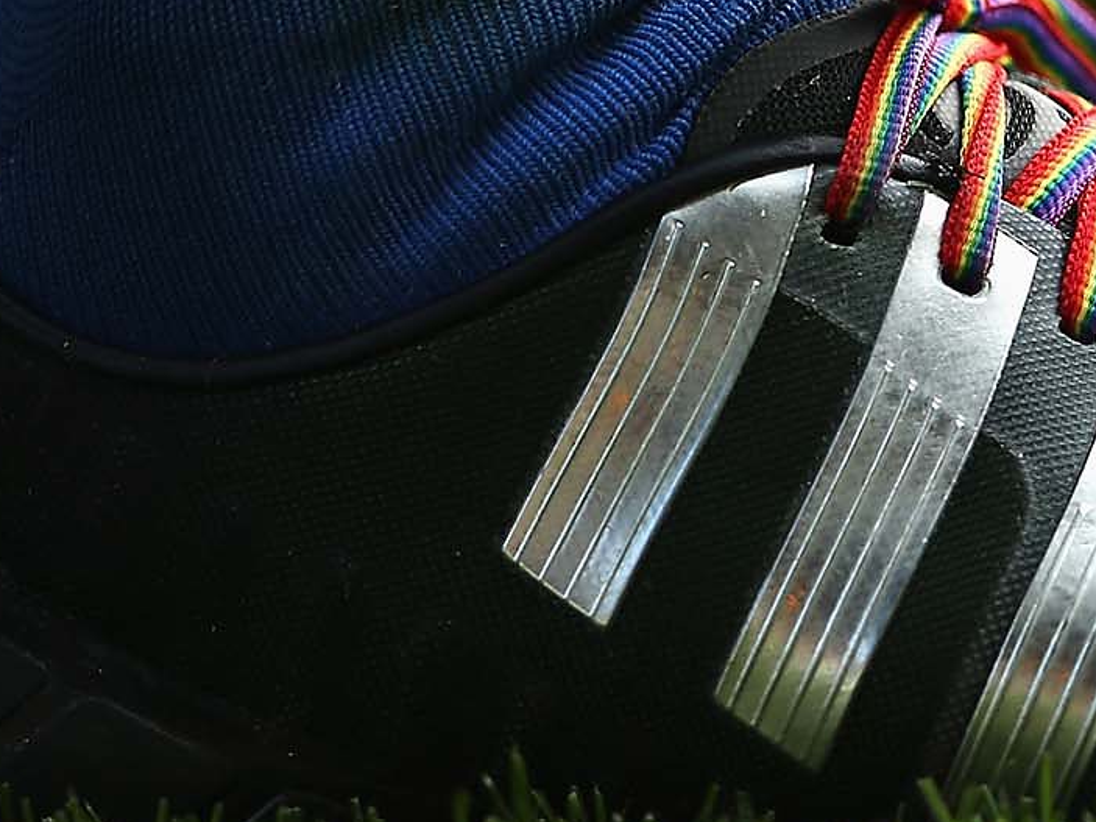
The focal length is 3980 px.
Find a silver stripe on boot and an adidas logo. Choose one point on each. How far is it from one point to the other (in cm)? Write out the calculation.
Silver stripe on boot: at (873, 495), depth ≈ 42.5 cm
Adidas logo: at (883, 485), depth ≈ 42.5 cm
Difference in the image plane ≈ 0.1 cm
Depth difference = 42.5 − 42.5 = 0.0 cm
Total distance = √(difference in the image plane² + depth difference²) = √(0.1² + 0.0²) = 0.1 cm
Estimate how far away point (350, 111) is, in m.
0.427
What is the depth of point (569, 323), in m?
0.424
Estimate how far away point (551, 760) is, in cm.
43.3
